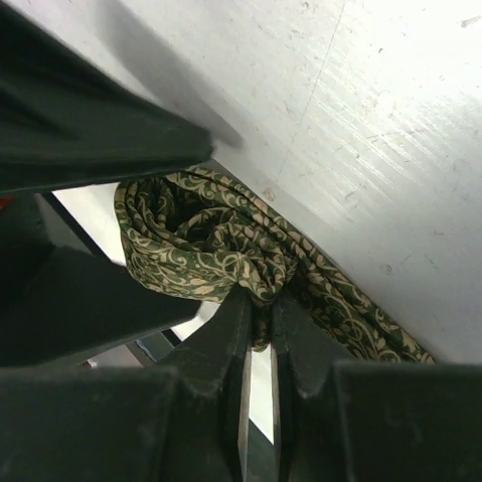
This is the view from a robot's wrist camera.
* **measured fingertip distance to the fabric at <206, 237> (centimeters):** 2.6
